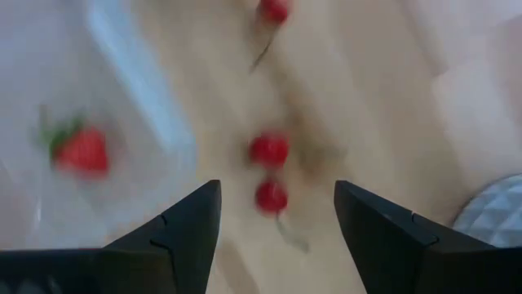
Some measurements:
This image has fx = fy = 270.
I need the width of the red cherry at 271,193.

2.3 cm

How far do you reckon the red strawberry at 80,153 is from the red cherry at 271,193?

13.0 cm

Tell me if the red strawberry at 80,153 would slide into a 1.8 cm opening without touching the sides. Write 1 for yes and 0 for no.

0

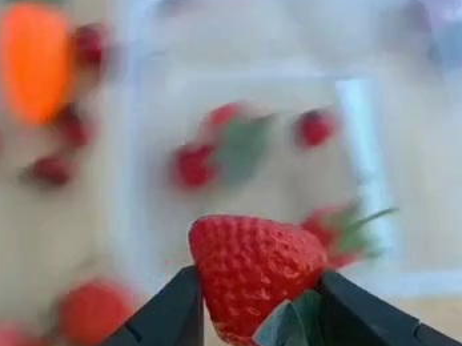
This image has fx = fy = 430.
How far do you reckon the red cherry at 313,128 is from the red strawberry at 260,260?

16.9 cm

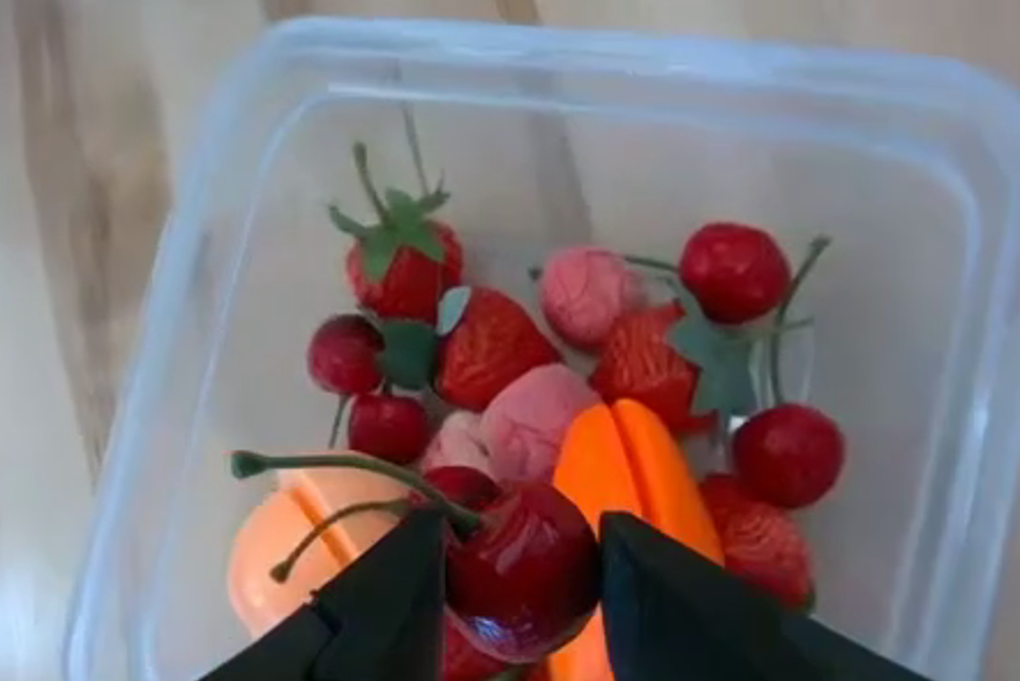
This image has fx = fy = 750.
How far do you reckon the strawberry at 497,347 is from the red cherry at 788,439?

6.7 cm

